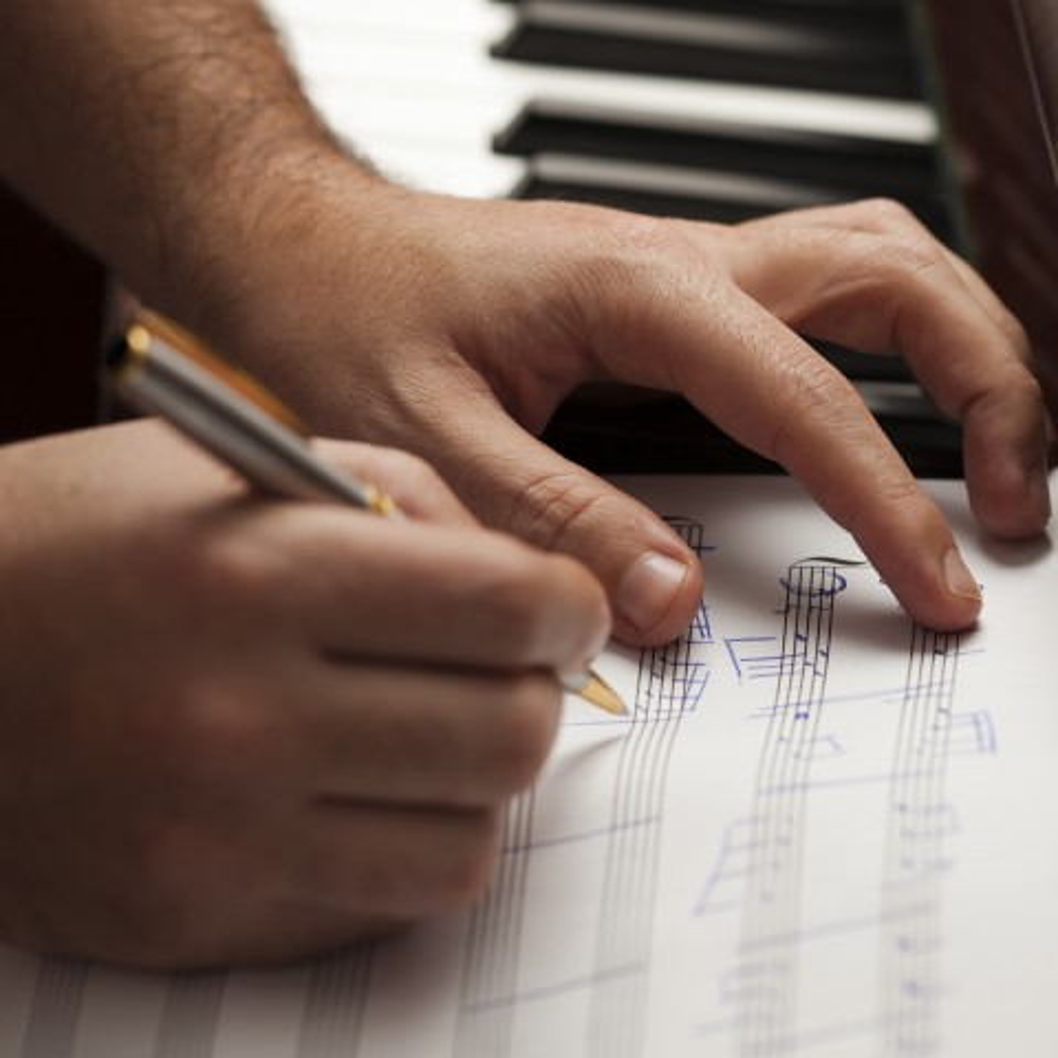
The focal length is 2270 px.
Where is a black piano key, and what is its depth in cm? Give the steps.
Pixel: (728, 148)
Edge pixels: (508, 126), (940, 175)
Span in pixels = √((940 − 508)² + (175 − 126)²) = 435 px
Physical span ≈ 9.2 cm
Depth = focal length × physical span / span in pixels = 2270 × 9.2 / 435 = 48.0 cm
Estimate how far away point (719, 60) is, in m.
0.499
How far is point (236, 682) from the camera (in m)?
0.306
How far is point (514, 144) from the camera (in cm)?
47.9
